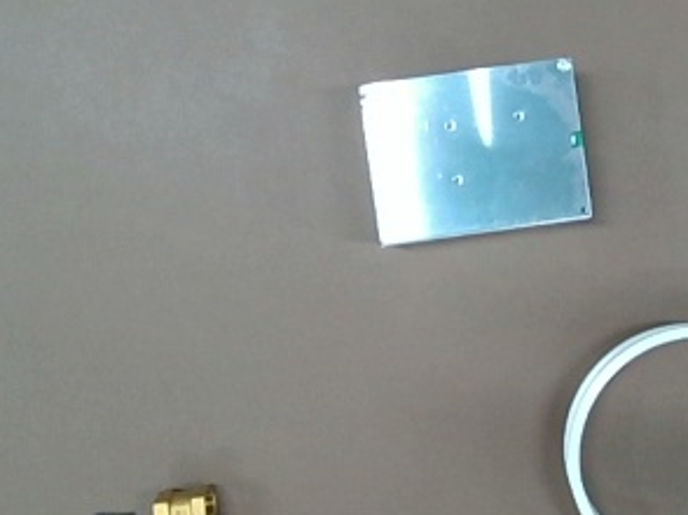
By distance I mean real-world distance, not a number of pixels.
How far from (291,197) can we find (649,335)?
0.246 meters

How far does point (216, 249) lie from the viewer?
1.997ft

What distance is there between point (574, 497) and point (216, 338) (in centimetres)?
25.8

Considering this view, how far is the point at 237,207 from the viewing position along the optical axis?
1.985 ft

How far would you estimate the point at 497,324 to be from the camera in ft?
1.927

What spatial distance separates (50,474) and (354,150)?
0.294 metres

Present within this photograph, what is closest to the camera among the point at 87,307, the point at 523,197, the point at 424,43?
the point at 523,197

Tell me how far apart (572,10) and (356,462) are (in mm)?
327

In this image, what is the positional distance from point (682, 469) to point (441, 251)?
0.701 feet

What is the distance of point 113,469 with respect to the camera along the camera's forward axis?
627 mm

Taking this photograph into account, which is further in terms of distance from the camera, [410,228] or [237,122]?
[237,122]

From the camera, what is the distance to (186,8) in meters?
0.601

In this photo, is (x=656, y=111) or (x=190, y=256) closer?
(x=656, y=111)

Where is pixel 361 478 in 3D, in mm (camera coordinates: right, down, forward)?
(13, 145, 606)

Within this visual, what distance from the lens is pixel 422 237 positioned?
1.811 ft

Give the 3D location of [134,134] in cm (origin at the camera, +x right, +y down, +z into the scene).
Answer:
(-13.4, -8.1, 61.1)

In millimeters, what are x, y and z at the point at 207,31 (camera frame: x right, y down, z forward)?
(-87, -147, 600)

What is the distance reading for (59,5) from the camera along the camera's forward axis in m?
0.611

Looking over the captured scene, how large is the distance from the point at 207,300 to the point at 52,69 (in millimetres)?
181

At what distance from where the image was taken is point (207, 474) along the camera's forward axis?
2.032 feet

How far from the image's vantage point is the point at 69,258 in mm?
622

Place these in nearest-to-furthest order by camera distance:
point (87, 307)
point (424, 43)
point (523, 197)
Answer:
point (523, 197)
point (424, 43)
point (87, 307)
